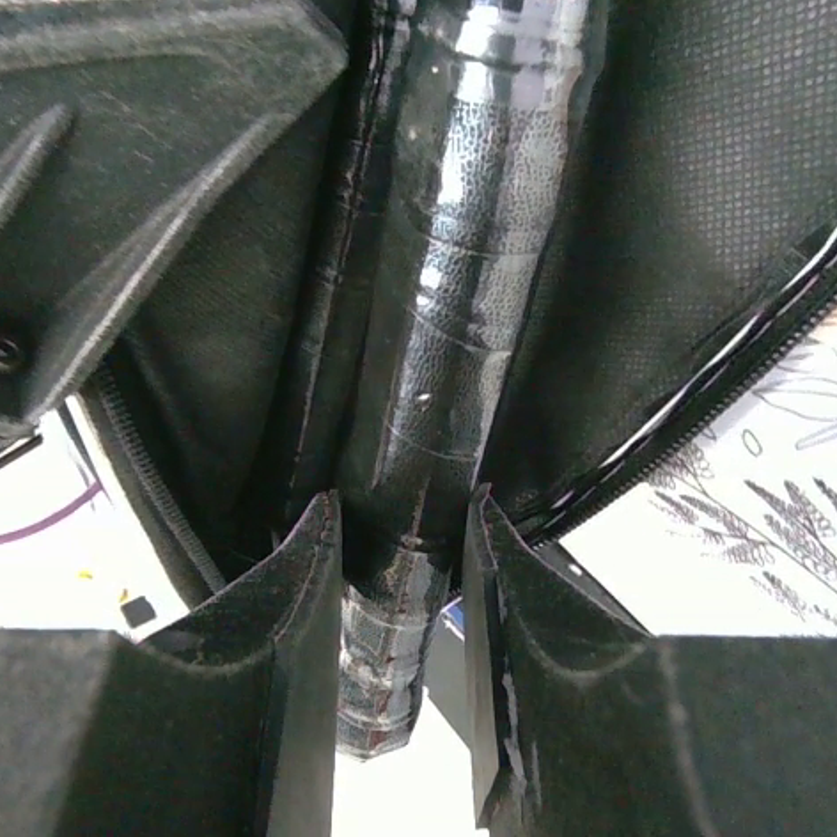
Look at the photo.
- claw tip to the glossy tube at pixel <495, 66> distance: 9 cm
